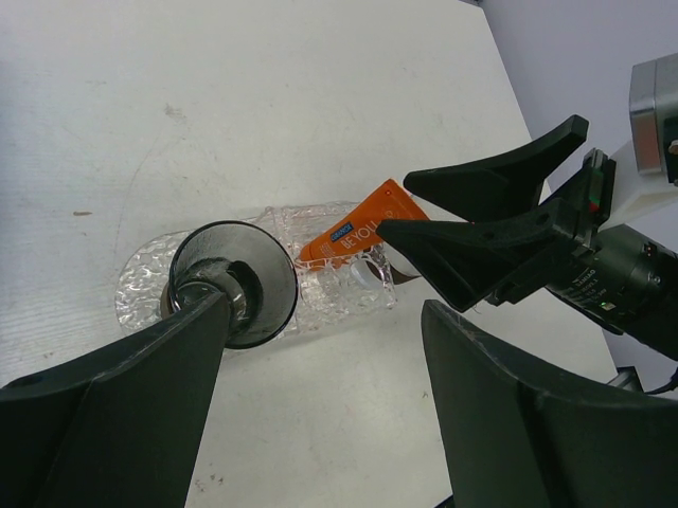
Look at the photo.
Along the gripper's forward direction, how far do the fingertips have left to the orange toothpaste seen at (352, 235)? Around 0.151 meters to go.
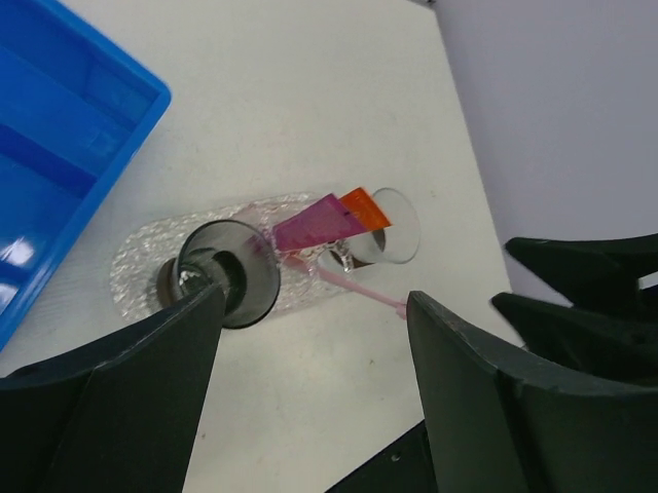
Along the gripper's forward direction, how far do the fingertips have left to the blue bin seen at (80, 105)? Around 0.241 meters to go.
